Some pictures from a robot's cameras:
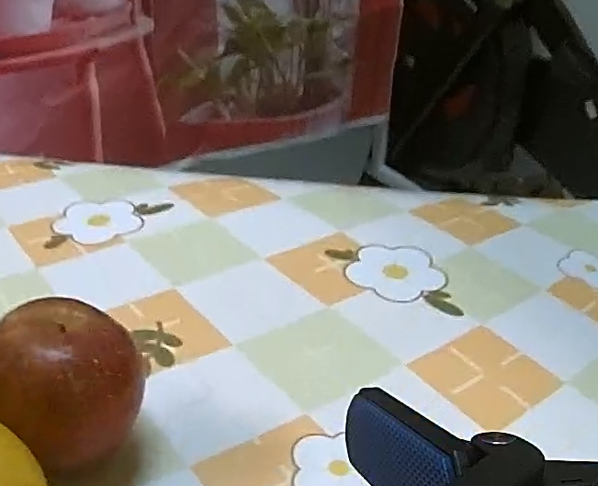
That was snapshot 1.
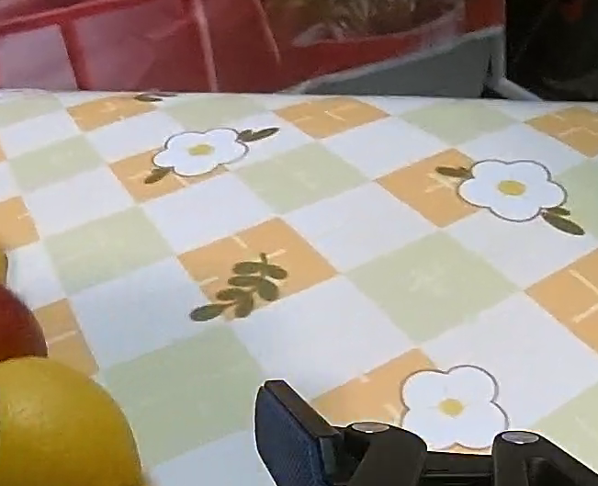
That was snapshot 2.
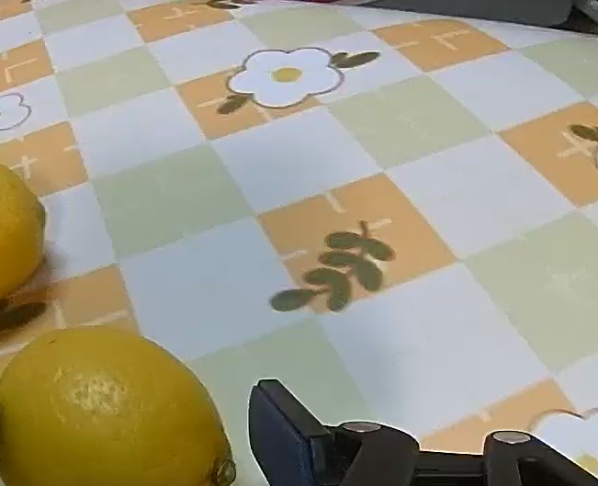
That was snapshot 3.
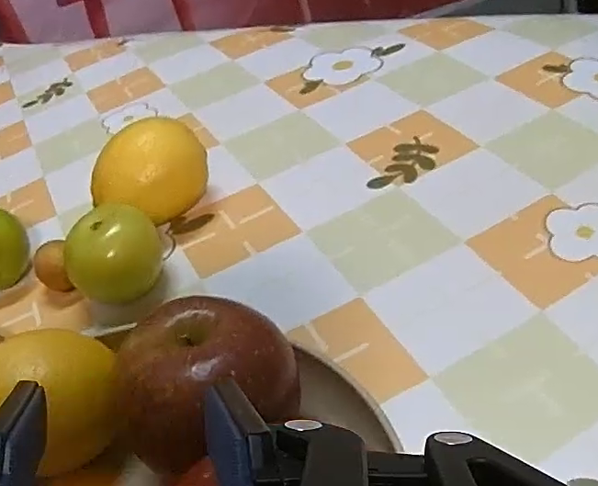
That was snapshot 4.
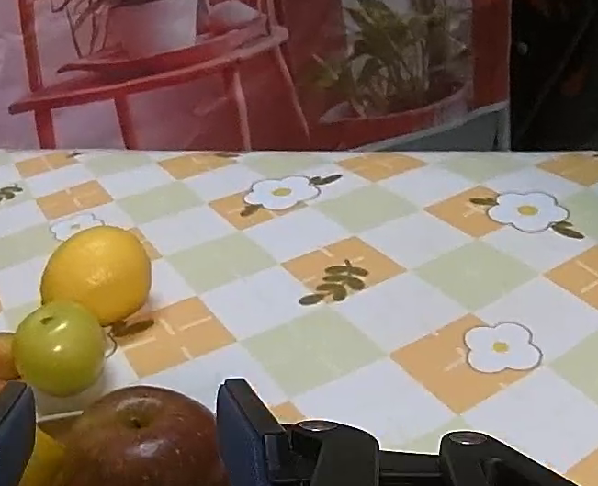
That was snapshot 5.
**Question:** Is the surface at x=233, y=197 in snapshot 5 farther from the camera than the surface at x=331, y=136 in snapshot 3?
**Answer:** yes

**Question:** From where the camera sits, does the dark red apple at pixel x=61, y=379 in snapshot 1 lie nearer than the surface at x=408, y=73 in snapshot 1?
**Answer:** yes

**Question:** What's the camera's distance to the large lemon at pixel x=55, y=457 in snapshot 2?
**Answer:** 178 millimetres

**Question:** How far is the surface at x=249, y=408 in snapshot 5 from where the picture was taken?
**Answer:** 119 millimetres

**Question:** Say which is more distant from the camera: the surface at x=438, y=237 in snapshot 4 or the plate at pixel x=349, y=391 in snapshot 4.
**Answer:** the surface at x=438, y=237 in snapshot 4

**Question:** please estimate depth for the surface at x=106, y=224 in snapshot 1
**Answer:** 401 millimetres

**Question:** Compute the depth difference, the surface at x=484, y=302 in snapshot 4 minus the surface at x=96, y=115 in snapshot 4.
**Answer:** -211 millimetres

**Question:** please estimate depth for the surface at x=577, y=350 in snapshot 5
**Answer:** 319 millimetres

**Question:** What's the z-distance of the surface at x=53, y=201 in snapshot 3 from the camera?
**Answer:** 280 millimetres

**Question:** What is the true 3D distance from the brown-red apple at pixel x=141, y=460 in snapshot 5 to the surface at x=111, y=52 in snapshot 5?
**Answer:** 865 millimetres

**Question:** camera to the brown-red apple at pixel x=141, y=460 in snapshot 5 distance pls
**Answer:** 212 millimetres

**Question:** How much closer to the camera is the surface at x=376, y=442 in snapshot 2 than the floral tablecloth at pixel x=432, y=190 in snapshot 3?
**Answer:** 158 millimetres

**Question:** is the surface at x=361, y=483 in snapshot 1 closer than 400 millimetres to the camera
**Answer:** yes

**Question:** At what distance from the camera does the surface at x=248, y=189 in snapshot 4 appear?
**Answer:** 375 millimetres

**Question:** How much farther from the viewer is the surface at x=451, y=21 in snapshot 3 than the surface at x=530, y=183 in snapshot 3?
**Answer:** 105 millimetres

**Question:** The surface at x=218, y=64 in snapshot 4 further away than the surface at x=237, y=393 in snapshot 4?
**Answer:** yes

